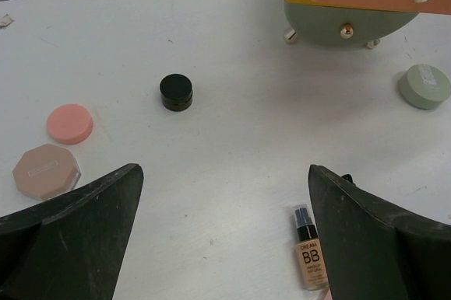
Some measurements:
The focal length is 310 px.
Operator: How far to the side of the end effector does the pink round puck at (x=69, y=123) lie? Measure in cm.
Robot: Probably 22 cm left.
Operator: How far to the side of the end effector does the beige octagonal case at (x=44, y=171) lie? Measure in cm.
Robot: Probably 22 cm left.
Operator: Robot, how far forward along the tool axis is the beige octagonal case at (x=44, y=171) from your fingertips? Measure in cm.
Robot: 11 cm from the fingertips.
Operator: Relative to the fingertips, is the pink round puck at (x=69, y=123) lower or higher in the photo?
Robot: In the photo, the pink round puck at (x=69, y=123) appears higher than the fingertips.
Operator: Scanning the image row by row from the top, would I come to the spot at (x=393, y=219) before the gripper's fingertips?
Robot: No.
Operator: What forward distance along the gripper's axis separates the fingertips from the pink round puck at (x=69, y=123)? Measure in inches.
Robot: Still 7 in.
